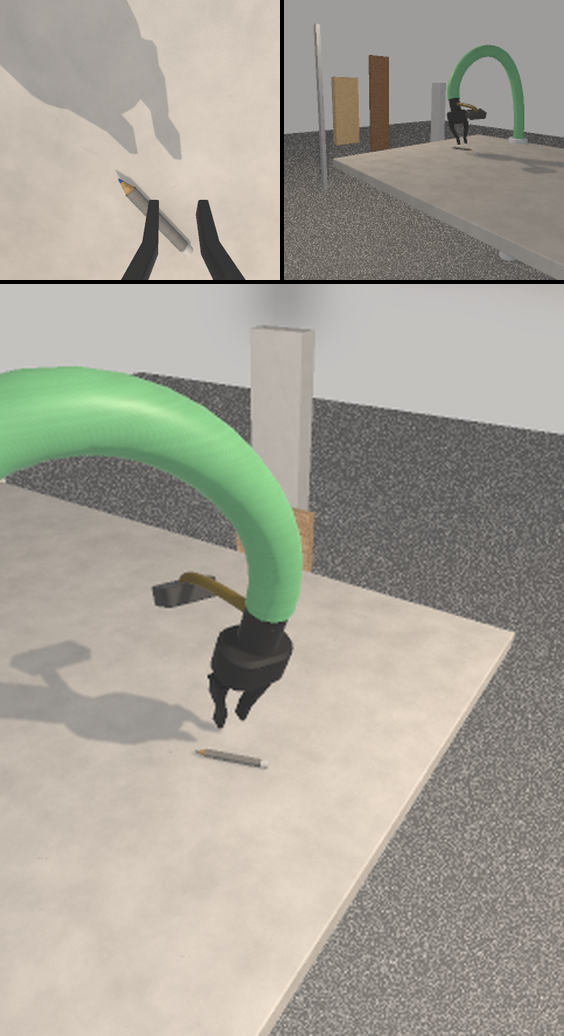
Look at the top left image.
How far ahead, along the approach direction, is the pen from the gripper fingers?
=> 1.4cm.
Should you shift left or right to be lined up with the pen?
=> Left.
